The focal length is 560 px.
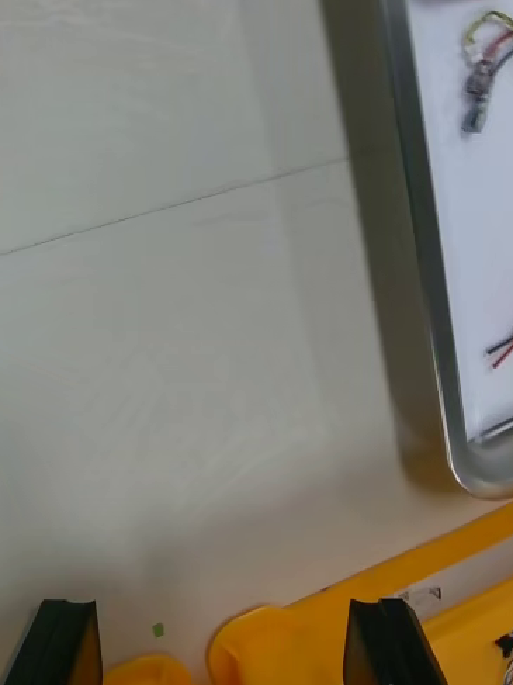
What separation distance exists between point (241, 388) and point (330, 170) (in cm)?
10.2

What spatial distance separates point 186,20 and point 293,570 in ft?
0.834

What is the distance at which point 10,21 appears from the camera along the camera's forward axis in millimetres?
183

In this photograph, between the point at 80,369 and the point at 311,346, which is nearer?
the point at 80,369

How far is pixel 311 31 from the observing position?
0.222m

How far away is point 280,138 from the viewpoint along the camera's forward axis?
22.8 cm

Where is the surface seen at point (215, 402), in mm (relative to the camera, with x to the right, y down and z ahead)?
(-18, 27, 245)

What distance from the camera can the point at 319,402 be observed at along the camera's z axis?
0.266 m

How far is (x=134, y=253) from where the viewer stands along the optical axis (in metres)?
0.216

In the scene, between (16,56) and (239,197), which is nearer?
(16,56)

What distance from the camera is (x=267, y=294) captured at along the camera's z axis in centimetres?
24.3

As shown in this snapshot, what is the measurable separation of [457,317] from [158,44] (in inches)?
7.28

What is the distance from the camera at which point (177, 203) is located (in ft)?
0.716

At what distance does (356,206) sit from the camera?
9.75 inches

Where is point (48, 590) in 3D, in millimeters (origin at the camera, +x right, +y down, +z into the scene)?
(-92, 109, 238)

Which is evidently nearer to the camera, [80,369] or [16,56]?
[16,56]

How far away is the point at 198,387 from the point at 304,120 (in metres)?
0.120

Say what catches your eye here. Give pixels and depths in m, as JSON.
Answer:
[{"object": "white label", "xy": [461, 574], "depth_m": 0.283}]
